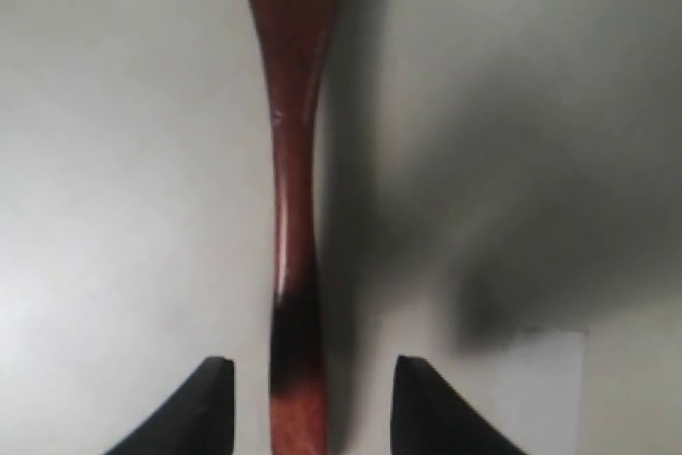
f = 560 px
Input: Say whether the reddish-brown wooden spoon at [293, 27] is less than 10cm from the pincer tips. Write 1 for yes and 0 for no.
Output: 1
